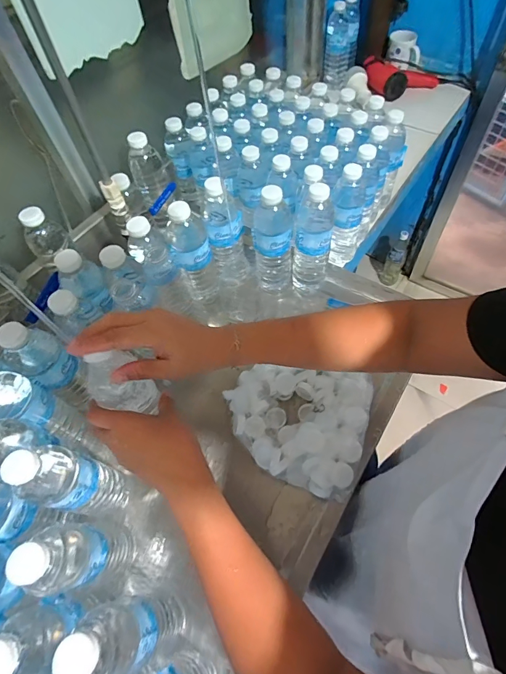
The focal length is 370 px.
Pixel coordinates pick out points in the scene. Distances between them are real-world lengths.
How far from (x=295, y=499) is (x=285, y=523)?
0.032 meters

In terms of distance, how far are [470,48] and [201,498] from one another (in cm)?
134.1

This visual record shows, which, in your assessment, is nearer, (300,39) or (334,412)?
(334,412)

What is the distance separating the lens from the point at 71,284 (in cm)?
52.2

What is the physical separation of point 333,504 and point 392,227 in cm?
137.2

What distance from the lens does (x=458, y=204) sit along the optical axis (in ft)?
6.202

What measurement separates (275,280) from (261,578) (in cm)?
47.5

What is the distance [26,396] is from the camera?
0.471 metres

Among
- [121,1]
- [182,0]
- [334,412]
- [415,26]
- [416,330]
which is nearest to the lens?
[416,330]

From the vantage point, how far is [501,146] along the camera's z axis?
69.76 inches

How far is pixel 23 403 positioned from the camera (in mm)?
468

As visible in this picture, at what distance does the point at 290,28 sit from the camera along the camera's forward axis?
101.2 cm

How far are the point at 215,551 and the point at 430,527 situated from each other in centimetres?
17.8

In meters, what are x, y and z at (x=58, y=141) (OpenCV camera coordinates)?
(-0.311, -0.316, 0.597)

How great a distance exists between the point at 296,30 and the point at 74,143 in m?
0.804

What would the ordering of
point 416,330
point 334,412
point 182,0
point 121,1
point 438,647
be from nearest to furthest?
1. point 438,647
2. point 416,330
3. point 334,412
4. point 121,1
5. point 182,0

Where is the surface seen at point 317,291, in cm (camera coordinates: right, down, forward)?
(12.2, -8.3, 66.8)

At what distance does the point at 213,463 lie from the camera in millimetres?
551

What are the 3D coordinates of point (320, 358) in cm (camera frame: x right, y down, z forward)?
(7.8, 2.4, 41.0)

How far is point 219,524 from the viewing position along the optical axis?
1.081 feet

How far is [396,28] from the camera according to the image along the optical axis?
102.9 cm

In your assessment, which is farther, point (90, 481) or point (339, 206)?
point (339, 206)
